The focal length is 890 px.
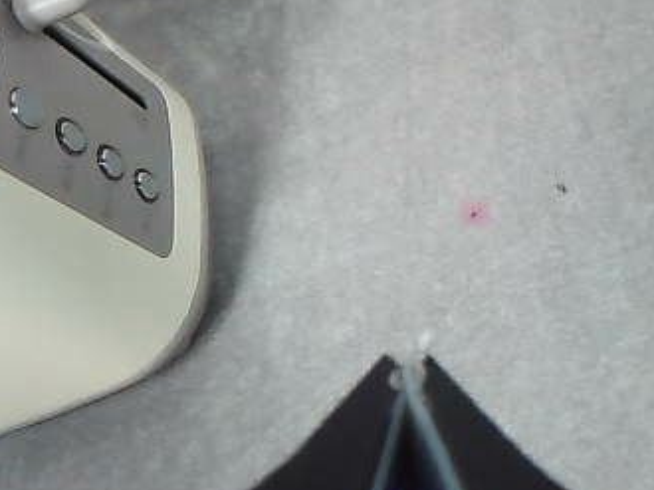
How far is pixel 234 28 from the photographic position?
0.456 metres

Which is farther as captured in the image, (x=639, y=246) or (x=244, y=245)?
(x=244, y=245)

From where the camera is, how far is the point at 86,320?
33.7cm

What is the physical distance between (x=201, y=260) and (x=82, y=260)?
0.065m

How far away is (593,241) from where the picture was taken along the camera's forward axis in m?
0.327

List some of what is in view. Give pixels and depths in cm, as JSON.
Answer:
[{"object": "button", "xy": [26, 108], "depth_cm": 30.5}]

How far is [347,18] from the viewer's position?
1.393 ft

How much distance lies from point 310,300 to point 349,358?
0.107 ft

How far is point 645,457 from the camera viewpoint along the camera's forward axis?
11.53 inches

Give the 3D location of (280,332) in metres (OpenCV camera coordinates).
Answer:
(-0.019, 0.036, 0.379)

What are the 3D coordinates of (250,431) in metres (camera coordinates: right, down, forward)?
(-0.030, 0.074, 0.368)

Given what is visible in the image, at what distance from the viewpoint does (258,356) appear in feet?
1.244

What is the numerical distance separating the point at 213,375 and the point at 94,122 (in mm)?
118

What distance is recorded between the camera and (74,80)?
334 millimetres

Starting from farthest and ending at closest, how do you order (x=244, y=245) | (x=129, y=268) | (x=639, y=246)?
(x=244, y=245) → (x=129, y=268) → (x=639, y=246)

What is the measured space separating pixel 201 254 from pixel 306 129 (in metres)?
0.078

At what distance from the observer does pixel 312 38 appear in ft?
1.410

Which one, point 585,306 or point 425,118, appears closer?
point 585,306
